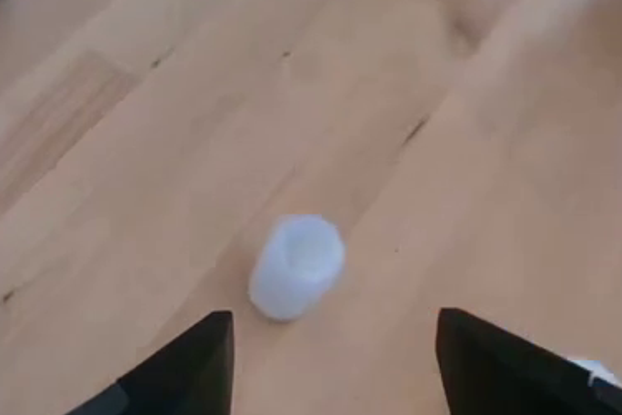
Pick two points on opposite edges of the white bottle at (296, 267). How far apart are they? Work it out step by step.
Physical size ≈ 3.2 cm
Opposite edges: (262, 250), (332, 285)
Size in the image = √((332 - 262)² + (285 - 250)²) = 78 px
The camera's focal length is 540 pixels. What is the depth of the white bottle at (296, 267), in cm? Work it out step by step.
Depth = focal length · physical size / size in the image = 540 · 3.2 / 78 = 22.2 cm
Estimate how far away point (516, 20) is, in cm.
36.6
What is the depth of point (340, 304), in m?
0.274
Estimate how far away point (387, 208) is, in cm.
29.8
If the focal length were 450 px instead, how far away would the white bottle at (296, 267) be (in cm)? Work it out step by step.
Depth = focal length · physical size / size in the image = 450 · 3.2 / 78 = 18.5 cm
